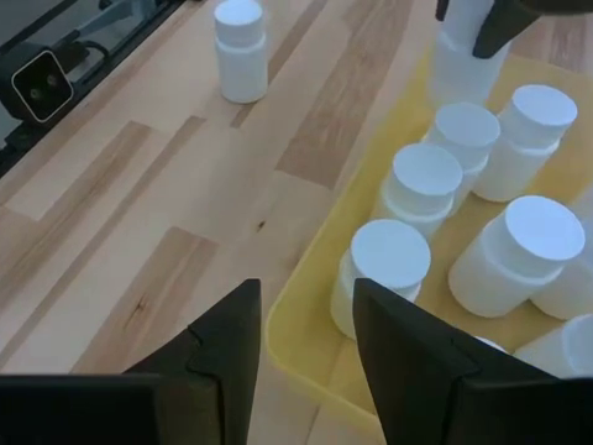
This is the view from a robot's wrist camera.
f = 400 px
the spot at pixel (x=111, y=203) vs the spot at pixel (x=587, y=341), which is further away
spot at pixel (x=111, y=203)
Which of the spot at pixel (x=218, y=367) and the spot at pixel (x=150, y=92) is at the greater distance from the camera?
spot at pixel (x=150, y=92)
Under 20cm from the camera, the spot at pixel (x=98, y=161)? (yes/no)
No.
